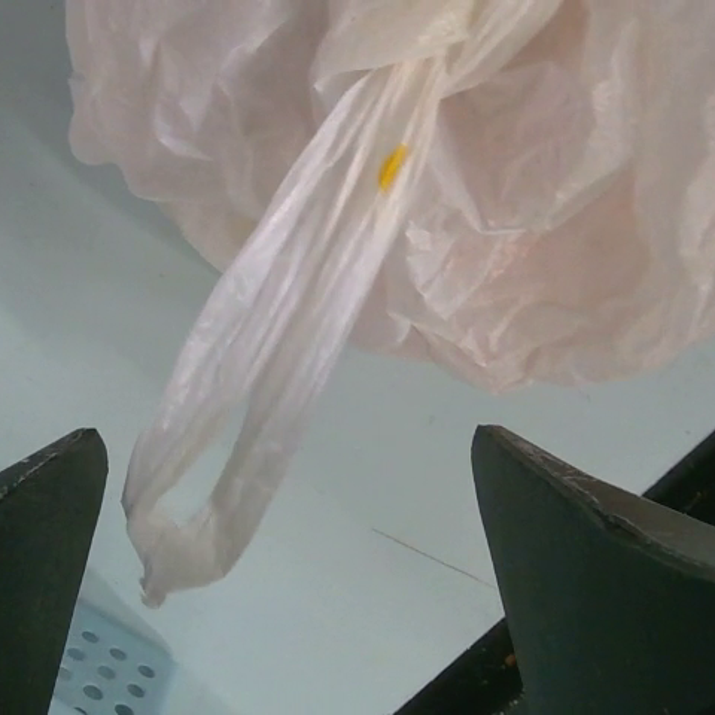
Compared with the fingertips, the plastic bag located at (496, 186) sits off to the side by fifty-two millimetres to the right.
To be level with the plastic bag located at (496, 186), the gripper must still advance fifty-three millimetres.
